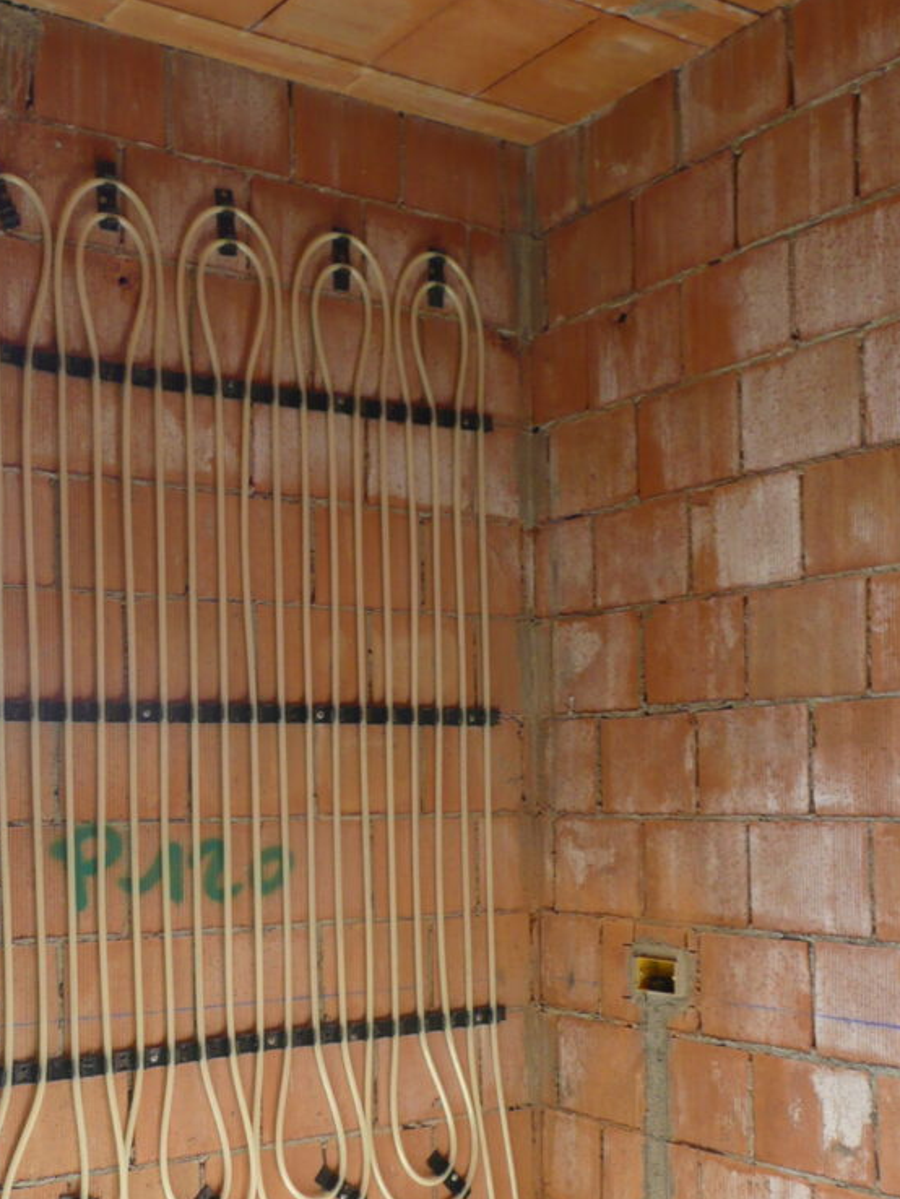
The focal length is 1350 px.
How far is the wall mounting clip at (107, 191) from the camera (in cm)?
241.4
